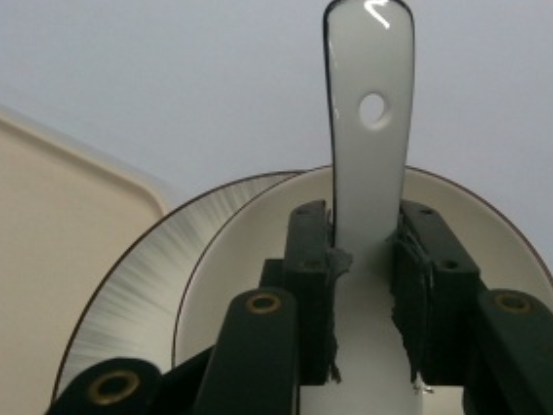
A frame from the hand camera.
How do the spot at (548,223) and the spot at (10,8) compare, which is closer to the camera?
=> spot at (548,223)
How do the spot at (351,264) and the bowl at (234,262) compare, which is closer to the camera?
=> spot at (351,264)
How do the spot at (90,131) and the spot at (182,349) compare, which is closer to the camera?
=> spot at (182,349)
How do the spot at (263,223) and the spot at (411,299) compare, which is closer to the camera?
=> spot at (411,299)
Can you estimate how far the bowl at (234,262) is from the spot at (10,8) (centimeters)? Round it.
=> 28
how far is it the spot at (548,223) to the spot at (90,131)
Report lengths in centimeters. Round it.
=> 26
